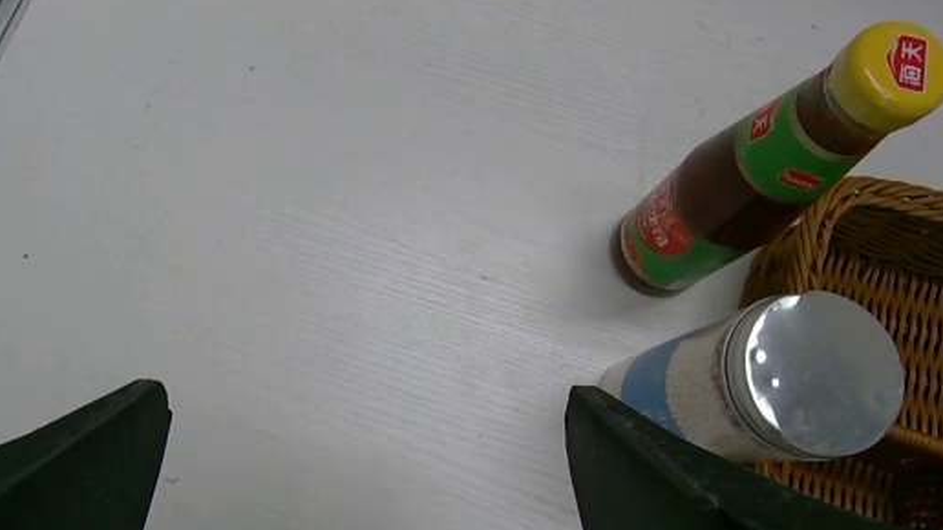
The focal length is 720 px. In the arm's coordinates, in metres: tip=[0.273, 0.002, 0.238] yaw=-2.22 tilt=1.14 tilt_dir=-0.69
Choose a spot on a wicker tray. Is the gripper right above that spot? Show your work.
Wicker tray: pixel (900, 247)
Going straight down, the gripper lands at: (340, 464)
Gap right in the picture ~ 0.300 m
Gap up in the picture ~ 0.115 m
Picture right, in the arm's axes = (cos(yaw), sin(yaw)) = (cos(-2.22), sin(-2.22)) = (-0.605, -0.797)
Picture up, in the arm's axes = (-sin(yaw), cos(yaw)) = (0.797, -0.605)
Move = gap right * picture right + gap up * picture up = 0.300 * (-0.605, -0.797) + 0.115 * (0.797, -0.605) = (-0.090, -0.309) m
Goal = tip + move = (0.273, 0.002) + (-0.090, -0.309) = (0.183, -0.307) m
Length of the move = sqrt((-0.090)**2 + (-0.309)**2) = 0.322 m
Lined up (within 0.02 m)? 0.322 >= 0.02, so no
